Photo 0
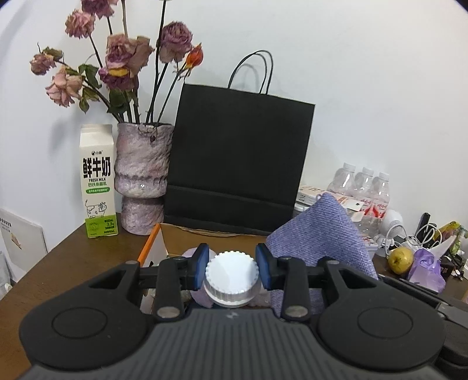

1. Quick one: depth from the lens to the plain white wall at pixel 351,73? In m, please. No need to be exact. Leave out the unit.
0.43
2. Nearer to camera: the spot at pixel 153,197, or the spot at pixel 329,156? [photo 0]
spot at pixel 153,197
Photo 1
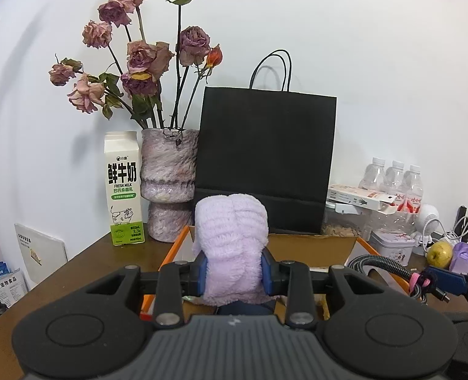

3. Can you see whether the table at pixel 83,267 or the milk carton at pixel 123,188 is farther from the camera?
milk carton
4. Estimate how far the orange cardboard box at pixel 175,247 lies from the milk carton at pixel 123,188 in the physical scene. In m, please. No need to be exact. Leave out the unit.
0.19
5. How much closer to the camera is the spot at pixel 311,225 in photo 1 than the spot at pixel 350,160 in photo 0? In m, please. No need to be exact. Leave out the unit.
0.08
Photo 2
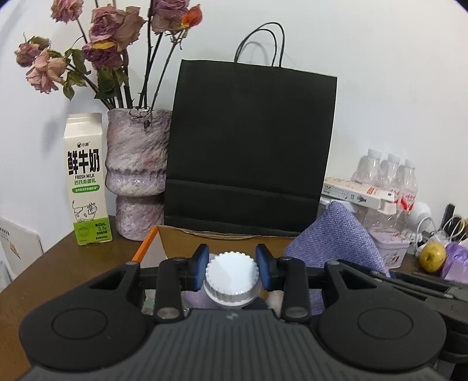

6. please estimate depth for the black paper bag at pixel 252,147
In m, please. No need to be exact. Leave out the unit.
0.33
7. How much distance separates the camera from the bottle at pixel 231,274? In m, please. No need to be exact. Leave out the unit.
0.12
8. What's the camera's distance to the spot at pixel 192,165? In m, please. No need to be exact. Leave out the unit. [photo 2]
0.34
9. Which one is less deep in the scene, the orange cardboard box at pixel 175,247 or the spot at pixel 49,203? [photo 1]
orange cardboard box at pixel 175,247
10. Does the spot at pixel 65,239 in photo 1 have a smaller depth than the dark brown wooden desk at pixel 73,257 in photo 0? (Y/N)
N
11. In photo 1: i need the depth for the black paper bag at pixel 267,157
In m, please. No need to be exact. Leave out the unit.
0.41
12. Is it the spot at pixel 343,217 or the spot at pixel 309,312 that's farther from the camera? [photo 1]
spot at pixel 343,217
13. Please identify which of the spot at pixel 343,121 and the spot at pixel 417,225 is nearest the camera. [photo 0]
spot at pixel 343,121
